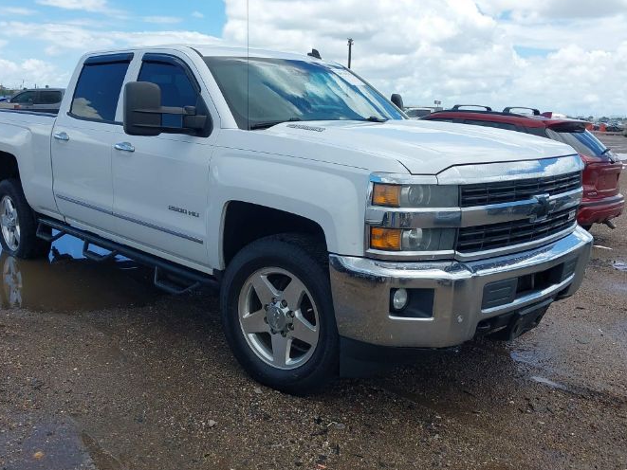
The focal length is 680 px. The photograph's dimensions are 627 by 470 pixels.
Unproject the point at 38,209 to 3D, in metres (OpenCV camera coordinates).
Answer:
(-2.54, -0.23, 6.25)

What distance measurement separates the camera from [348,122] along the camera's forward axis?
452 centimetres

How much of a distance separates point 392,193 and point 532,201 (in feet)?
3.03

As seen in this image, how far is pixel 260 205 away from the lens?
3843 mm

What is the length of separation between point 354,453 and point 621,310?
3.63 metres

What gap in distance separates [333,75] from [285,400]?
8.47 feet

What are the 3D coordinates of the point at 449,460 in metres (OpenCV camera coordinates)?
(0.67, 1.11, 3.37)

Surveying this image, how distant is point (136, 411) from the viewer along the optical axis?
3704 mm

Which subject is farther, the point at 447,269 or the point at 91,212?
the point at 91,212

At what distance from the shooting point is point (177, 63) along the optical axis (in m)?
4.66

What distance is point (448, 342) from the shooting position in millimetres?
3359

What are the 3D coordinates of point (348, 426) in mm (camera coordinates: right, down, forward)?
(188, 1031, 3658)

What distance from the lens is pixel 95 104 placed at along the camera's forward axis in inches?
212

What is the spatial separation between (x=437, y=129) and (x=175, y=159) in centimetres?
169

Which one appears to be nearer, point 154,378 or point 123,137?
point 154,378

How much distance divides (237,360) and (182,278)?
0.80 m

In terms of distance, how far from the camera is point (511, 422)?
12.5 ft

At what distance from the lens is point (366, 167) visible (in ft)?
10.9

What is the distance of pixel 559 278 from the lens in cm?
403

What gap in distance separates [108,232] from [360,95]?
223cm

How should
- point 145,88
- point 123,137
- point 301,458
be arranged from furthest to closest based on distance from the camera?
point 123,137 → point 145,88 → point 301,458

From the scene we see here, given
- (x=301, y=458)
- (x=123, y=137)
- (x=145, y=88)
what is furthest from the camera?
(x=123, y=137)
